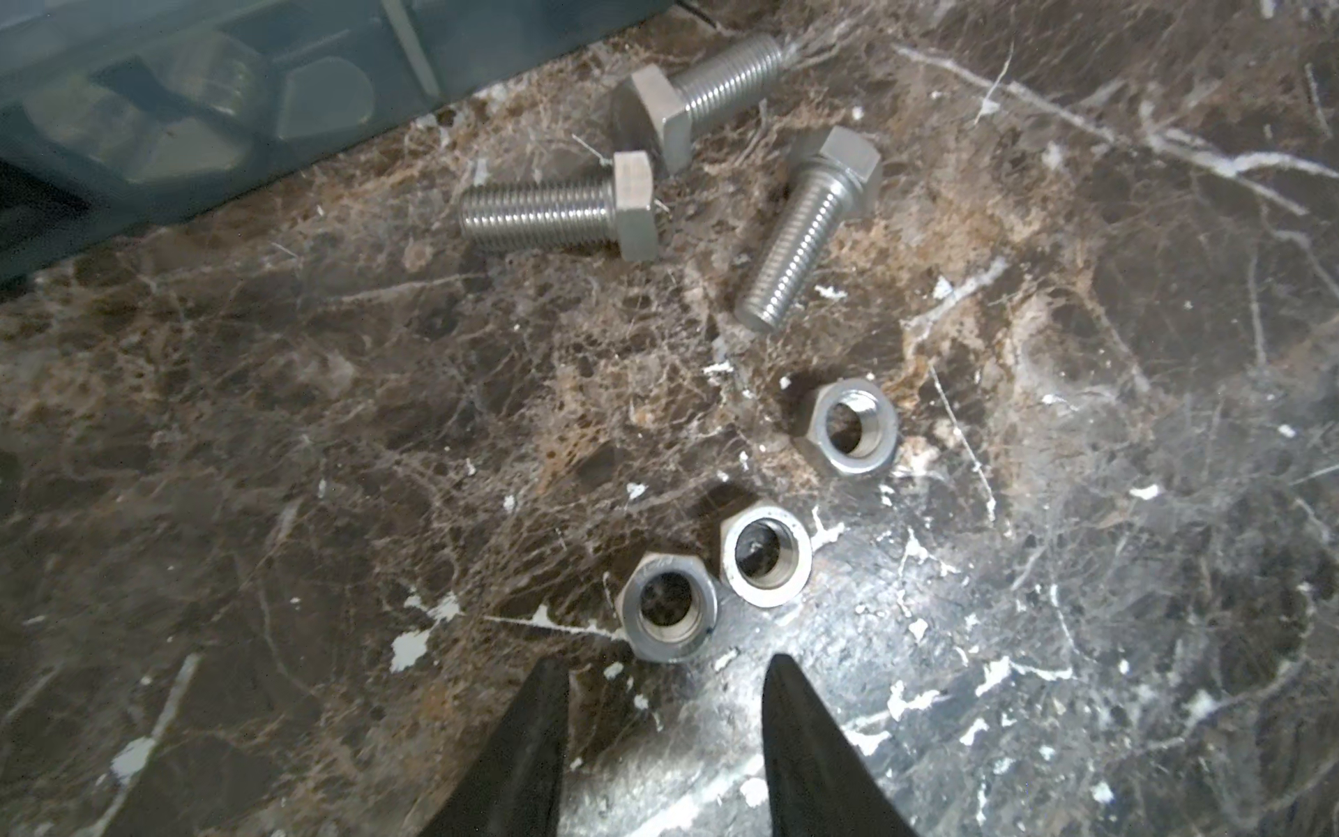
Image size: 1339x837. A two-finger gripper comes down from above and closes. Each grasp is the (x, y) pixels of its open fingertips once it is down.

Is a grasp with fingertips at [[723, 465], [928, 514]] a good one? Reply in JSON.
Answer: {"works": false, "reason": "slips"}

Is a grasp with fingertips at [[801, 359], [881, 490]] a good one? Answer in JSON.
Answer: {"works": true}

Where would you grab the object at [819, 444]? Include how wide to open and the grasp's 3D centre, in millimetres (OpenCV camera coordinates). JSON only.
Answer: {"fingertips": [[817, 347], [852, 513]], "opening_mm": 45, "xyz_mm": [48, 4, 133]}

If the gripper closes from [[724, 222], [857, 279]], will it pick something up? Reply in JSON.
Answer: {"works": true}

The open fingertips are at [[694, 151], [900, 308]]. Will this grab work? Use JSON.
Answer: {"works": false, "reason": "blocked"}

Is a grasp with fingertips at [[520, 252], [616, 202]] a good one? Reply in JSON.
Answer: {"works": false, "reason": "too_narrow"}

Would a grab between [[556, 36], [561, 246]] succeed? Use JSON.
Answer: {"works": false, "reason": "blocked"}

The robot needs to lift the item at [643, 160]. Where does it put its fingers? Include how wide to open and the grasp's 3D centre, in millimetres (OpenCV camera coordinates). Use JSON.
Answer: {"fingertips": [[556, 157], [564, 294]], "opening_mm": 37, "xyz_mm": [-28, -49, 128]}

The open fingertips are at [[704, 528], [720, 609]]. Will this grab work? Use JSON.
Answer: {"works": false, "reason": "too_narrow"}

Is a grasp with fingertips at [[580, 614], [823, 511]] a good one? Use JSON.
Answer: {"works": true}

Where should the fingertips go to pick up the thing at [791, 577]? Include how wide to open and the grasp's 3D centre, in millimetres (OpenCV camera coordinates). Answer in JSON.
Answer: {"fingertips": [[673, 485], [746, 654]], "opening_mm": 46, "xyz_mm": [12, 38, 125]}

